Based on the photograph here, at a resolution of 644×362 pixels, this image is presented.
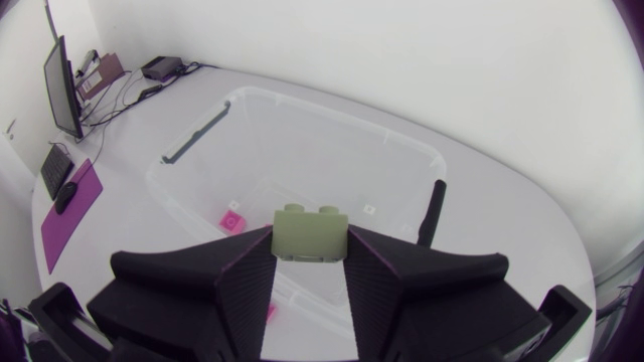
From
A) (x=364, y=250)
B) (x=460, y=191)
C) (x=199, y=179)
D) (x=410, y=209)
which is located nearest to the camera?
(x=364, y=250)

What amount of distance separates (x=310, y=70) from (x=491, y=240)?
0.57 metres

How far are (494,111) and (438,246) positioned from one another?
0.32 m

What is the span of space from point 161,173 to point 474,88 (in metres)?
0.56

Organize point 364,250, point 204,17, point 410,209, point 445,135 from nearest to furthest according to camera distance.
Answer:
point 364,250 < point 410,209 < point 445,135 < point 204,17

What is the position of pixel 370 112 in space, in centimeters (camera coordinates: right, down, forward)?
(14.0, -13.8, 52.9)

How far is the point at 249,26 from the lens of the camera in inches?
21.39

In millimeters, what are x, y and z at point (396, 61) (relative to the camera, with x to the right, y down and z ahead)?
(180, -231, 428)

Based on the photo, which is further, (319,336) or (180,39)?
(180,39)

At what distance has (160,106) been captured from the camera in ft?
2.02

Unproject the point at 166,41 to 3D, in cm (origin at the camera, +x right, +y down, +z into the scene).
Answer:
(-67.8, -59.3, 77.8)

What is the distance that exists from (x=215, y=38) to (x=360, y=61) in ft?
1.67

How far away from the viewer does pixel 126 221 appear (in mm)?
360

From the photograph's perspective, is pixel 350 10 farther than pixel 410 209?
Yes

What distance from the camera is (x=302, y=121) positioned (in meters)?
0.28

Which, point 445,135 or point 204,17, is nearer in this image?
point 445,135

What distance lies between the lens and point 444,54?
1.171 feet

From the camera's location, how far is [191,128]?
0.26 m

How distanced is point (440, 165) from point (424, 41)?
1.020 ft

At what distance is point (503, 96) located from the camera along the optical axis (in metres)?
0.33

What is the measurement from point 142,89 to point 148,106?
0.663 ft

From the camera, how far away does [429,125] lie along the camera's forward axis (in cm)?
49.4

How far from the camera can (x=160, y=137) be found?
0.52 meters
